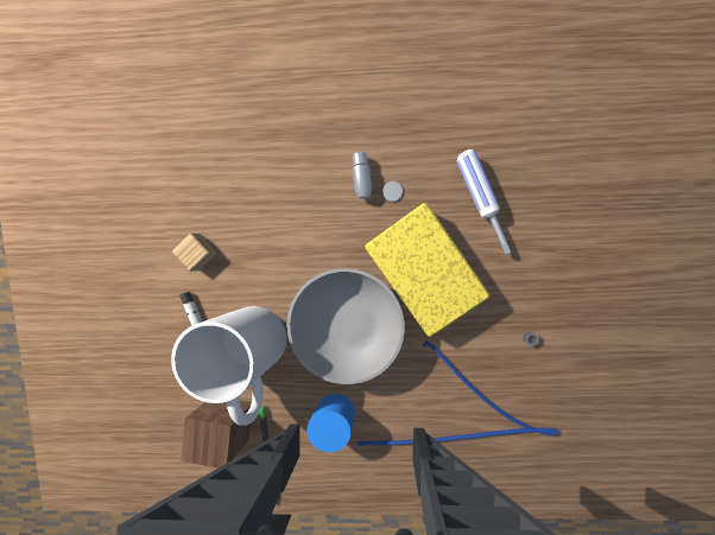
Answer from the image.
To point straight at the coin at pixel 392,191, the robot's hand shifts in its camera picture up.
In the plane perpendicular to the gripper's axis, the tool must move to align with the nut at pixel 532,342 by 16.8 centimeters to the right and 0.8 centimeters up.
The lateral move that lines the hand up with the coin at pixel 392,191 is 2.2 centimeters to the right.
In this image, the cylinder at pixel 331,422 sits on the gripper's left.
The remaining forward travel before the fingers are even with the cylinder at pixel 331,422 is 14.8 centimeters.
